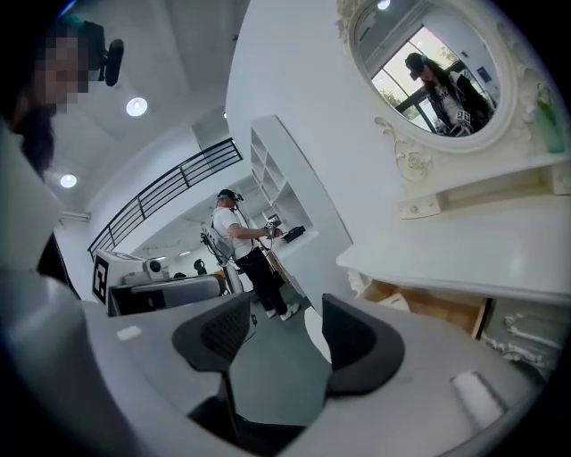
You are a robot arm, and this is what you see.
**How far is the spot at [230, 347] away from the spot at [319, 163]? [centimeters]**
Roughly 104.1 cm.

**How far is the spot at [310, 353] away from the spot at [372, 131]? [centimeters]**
Roughly 147.7 cm.

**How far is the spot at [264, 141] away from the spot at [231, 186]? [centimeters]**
Roughly 227.4 cm.

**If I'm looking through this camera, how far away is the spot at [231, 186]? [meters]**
Somewhere near 2.919 m.

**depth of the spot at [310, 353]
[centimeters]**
It's 83.9 cm away.

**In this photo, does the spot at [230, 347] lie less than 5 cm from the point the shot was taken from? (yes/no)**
no

